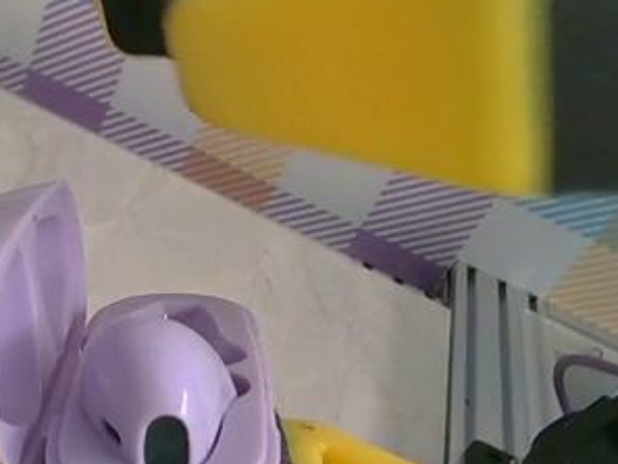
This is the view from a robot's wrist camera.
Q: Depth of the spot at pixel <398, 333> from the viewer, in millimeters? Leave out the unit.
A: 666
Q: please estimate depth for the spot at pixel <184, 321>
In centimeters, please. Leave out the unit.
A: 8.9
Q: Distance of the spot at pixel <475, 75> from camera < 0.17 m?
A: Yep.
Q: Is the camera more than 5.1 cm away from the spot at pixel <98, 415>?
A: Yep.
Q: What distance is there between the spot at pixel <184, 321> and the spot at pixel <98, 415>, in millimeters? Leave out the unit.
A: 22
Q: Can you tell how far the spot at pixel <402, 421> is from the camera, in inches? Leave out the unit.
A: 23.4
